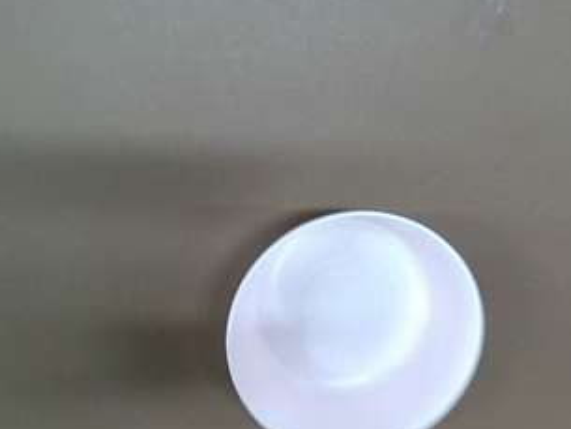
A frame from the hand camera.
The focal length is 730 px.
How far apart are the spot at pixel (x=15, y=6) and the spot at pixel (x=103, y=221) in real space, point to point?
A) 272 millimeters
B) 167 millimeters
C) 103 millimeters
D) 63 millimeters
C
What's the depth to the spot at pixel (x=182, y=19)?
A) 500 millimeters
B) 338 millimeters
B
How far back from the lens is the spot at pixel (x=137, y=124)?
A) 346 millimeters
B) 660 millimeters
A
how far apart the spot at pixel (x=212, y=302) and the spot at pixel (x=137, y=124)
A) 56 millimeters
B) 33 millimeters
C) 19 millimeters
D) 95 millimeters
D
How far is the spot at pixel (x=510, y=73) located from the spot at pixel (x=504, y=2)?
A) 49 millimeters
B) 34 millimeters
B
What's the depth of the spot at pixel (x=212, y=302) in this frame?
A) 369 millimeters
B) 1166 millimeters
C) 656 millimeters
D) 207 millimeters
A
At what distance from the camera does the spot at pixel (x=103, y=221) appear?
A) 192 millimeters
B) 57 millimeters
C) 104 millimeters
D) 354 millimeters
D
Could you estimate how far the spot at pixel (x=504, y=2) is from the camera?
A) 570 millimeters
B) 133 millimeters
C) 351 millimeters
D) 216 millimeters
C
